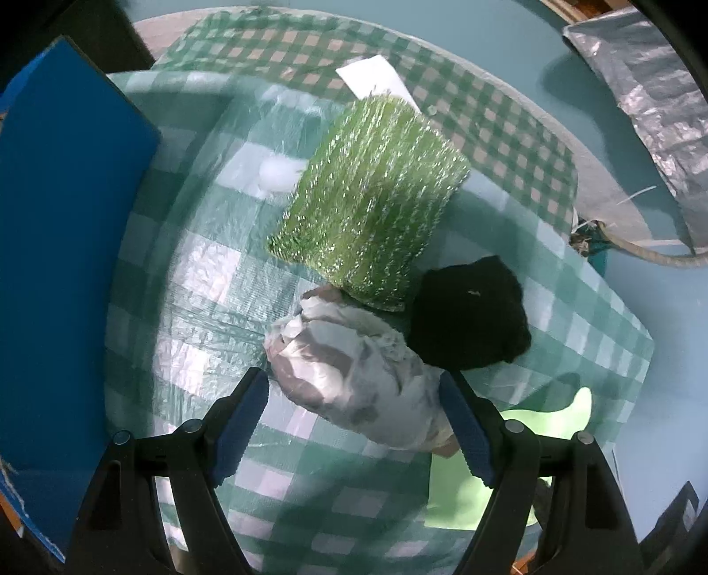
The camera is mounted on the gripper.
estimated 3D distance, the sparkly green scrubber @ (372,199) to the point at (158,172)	0.129 meters
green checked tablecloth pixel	(199,266)
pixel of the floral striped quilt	not in view
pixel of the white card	(376,80)
